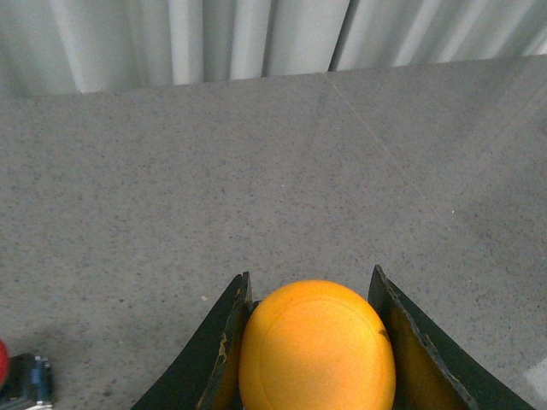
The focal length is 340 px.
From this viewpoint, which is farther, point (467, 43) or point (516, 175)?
point (467, 43)

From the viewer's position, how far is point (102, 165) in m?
0.35

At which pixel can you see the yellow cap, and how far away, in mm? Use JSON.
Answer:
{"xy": [316, 347], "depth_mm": 76}

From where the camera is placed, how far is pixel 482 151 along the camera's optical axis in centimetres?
48.8

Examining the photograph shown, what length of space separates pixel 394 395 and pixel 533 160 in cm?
56.5

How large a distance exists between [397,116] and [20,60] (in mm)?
482

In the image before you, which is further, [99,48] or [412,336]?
[99,48]

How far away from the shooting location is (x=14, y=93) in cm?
39.2

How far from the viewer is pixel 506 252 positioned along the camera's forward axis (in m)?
0.37

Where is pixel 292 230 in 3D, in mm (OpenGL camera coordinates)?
(19, -20, -339)

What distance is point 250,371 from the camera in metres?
0.08

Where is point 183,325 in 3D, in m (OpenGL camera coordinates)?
(-0.069, -0.089, -0.261)

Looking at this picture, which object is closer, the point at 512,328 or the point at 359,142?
the point at 512,328

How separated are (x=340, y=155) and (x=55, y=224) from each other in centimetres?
31.4

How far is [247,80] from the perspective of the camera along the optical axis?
0.50m

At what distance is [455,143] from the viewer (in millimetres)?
488

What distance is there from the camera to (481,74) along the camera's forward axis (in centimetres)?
66.1

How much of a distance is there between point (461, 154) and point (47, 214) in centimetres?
50.2
